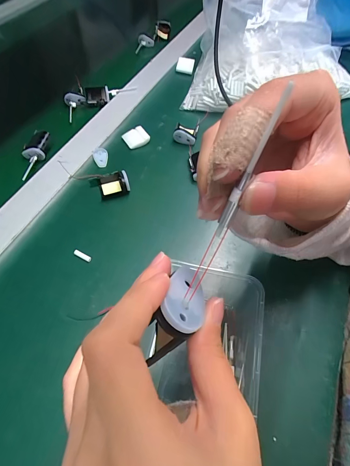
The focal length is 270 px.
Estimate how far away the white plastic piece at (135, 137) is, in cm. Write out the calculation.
Edge pixels: (126, 144), (146, 131)
Real size ≈ 3.8 cm
Apparent size = √((146 − 126)² + (144 − 131)²) = 24 px
Depth = focal length × real size / apparent size = 270 × 3.8 / 24 = 42.8 cm
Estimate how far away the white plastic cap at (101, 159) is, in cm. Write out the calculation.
Edge pixels: (100, 147), (100, 168)
Real size ≈ 3.2 cm
Apparent size = 168 − 147 = 21 px
Depth = focal length × real size / apparent size = 270 × 3.2 / 21 = 41.1 cm
